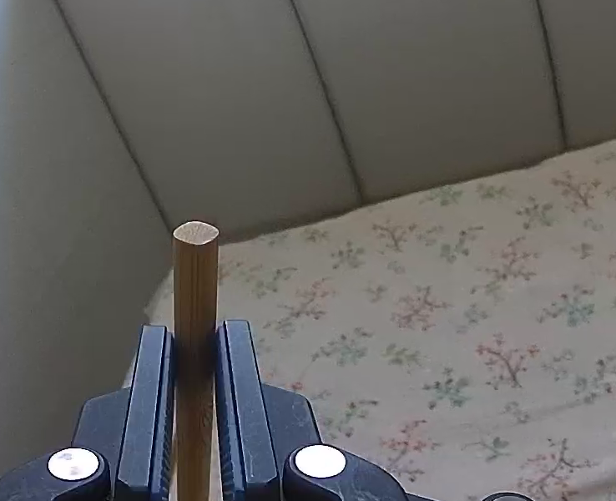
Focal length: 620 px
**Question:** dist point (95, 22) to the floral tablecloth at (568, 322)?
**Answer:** about 87.9 centimetres

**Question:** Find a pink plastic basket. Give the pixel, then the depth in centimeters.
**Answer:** I don't see a pink plastic basket.

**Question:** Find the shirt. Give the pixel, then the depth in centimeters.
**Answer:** This photo doesn't show any shirt.

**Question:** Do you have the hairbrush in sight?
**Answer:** no

